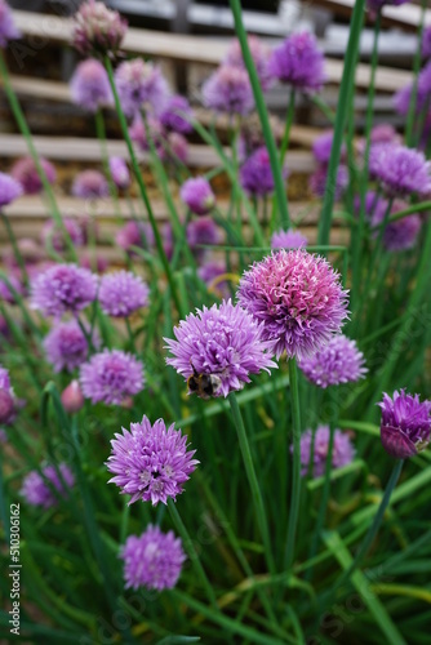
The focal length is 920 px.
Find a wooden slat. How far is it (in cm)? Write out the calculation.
Position in the image: (192, 47)
Edges: (14, 16), (405, 81)
Size in the image = sqrt((405 - 14)^2 + (81 - 16)^2) = 396 px
Real size: about 43.0 cm
Depth = focal length * real size / size in the image = 920 * 43.0 / 396 = 99.9 cm
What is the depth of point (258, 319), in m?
0.304
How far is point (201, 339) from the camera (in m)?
0.293
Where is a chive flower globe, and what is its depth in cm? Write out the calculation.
Position in the image: (294, 301)
Edges: (261, 261), (328, 341)
Size in the image = sqrt((328 - 261)^2 + (341 - 261)^2) = 104 px
Real size: about 3.4 cm
Depth = focal length * real size / size in the image = 920 * 3.4 / 104 = 30.1 cm
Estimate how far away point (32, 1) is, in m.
1.189
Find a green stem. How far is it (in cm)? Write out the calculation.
Position in the image: (141, 182)
Edges: (105, 58), (180, 311)
Size in the image = sqrt((180 - 105)^2 + (311 - 58)^2) = 264 px
Real size: about 11.2 cm
Depth = focal length * real size / size in the image = 920 * 11.2 / 264 = 39.0 cm
